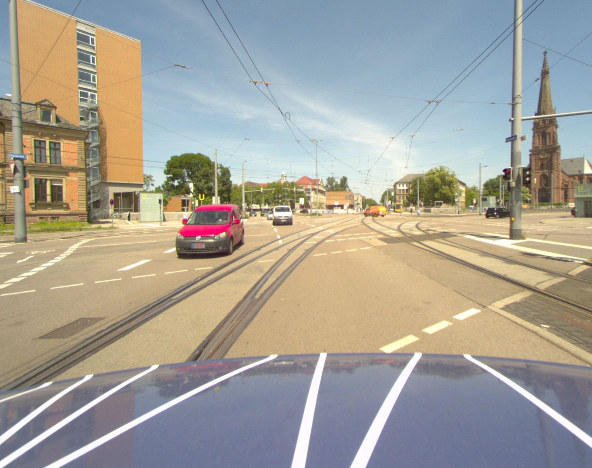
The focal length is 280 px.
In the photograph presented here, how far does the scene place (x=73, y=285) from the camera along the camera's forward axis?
7.30 m

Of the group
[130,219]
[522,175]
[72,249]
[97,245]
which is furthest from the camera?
[130,219]

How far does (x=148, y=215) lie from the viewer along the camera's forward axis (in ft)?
137

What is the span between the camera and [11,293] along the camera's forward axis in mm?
6910

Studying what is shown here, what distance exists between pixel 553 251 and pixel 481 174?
44281mm

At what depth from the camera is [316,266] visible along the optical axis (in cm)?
828

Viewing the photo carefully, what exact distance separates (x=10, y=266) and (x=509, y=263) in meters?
15.5

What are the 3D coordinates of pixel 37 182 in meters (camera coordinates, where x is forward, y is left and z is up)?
(32.68, 27.31, 5.69)

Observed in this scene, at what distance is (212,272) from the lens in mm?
8209

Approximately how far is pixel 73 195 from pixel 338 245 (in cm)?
3491

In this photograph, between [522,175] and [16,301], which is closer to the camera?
[16,301]

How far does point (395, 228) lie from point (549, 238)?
9.71 m

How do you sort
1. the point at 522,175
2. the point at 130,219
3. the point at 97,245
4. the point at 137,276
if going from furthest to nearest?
the point at 130,219 > the point at 97,245 > the point at 522,175 > the point at 137,276

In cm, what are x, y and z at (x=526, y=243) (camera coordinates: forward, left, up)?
(1106, -990, -40)

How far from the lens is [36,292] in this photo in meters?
6.92

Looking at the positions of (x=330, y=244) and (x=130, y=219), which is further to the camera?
(x=130, y=219)

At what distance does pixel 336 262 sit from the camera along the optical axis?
346 inches

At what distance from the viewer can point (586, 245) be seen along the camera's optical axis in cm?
1014

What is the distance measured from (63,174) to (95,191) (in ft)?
93.8

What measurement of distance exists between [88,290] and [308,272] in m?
5.02

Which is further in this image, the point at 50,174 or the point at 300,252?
the point at 50,174

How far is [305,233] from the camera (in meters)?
19.1

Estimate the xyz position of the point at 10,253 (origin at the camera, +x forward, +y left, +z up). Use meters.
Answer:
(12.90, 11.57, -0.73)
